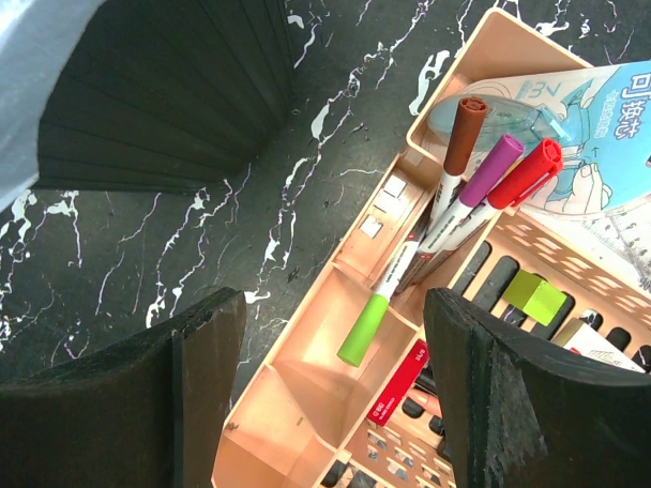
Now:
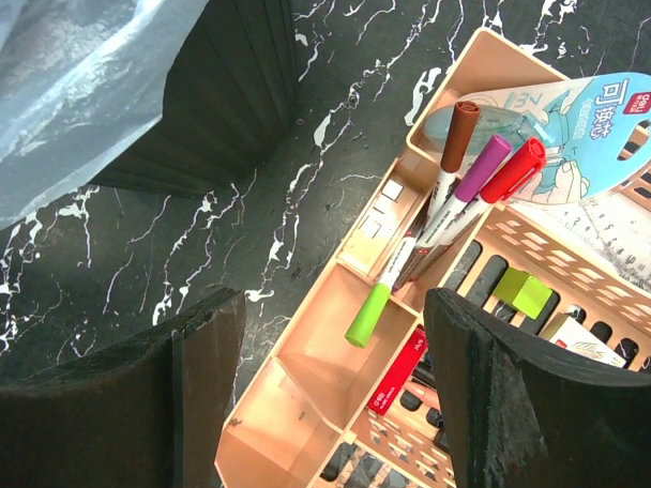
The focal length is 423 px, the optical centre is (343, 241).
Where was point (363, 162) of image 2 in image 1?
[364, 155]
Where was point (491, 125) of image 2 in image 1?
[503, 120]
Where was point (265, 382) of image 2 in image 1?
[260, 388]
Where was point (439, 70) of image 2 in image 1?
[447, 53]
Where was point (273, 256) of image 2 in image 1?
[269, 256]
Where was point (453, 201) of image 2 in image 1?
[457, 206]
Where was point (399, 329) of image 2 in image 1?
[401, 337]
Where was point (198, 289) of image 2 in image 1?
[192, 290]
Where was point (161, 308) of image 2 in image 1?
[154, 310]
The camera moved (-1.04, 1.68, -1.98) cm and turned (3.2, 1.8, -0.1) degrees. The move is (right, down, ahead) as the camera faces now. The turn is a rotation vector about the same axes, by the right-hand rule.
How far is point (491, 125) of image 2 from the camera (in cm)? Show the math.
Same point in image 1: (503, 120)
Lens distortion: small
Corrected for the turn = (503, 120) rotated by (-3.2, -1.8, 0.1) degrees = (486, 147)
Disparity in y = 147 − 125 = 22 px
Pixels from centre = 147 − 241 = -94 px
Depth = (focal length × move down − pixels from centre × move ahead) / disparity = (423 × 1.68 − (-94) × (-1.98)) / 22 = (710.64 − 186.12) / 22 = 524.52 / 22 = 23.8 cm
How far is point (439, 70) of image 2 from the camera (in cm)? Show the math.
Same point in image 1: (447, 53)
Lens distortion: small
Corrected for the turn = (447, 53) rotated by (-3.2, -1.8, 0.1) degrees = (431, 82)
Disparity in y = 82 − 70 = 12 px
Pixels from centre = 82 − 241 = -159 px
Depth = (focal length × move down − pixels from centre × move ahead) / disparity = (423 × 1.68 − (-159) × (-1.98)) / 12 = (710.64 − 314.82) / 12 = 395.82 / 12 = 33.0 cm
